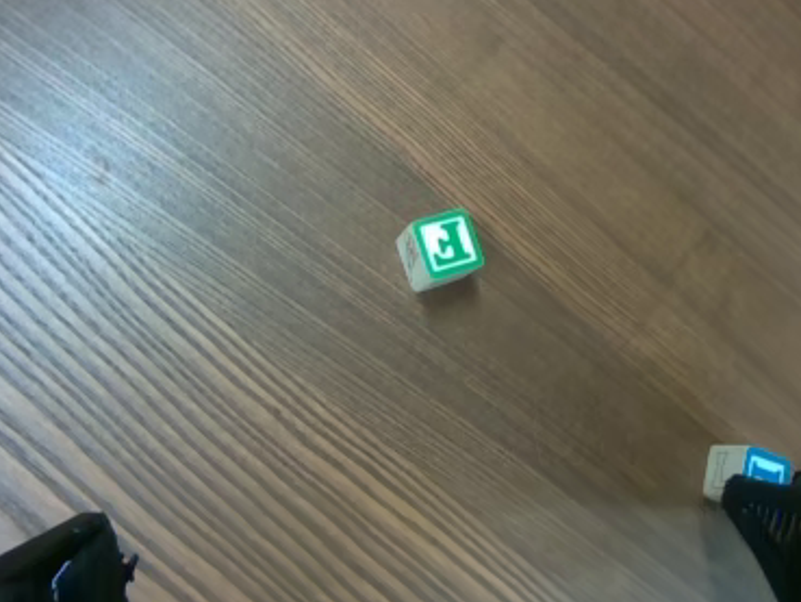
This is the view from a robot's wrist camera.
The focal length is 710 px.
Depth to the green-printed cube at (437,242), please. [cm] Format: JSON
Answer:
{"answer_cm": 33.2}
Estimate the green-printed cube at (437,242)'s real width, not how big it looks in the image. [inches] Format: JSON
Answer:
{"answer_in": 1.5}
